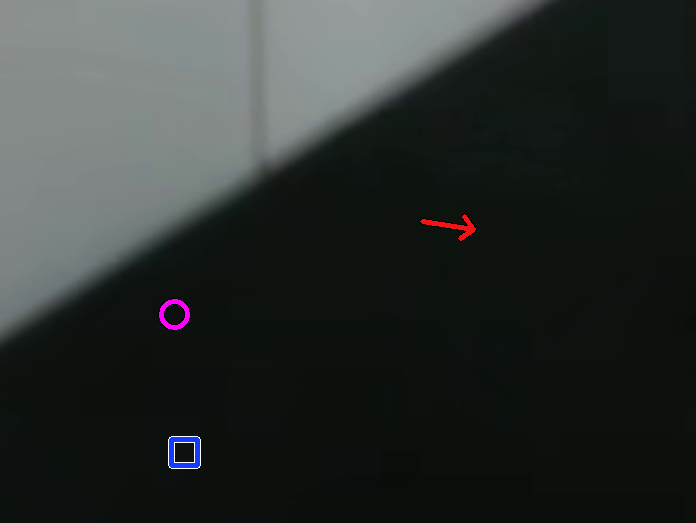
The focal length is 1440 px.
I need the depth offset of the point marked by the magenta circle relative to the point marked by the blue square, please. Close to 6.6cm.
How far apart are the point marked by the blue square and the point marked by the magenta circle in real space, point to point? roughly 7.6cm
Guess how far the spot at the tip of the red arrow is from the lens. It's about 54.5cm away.
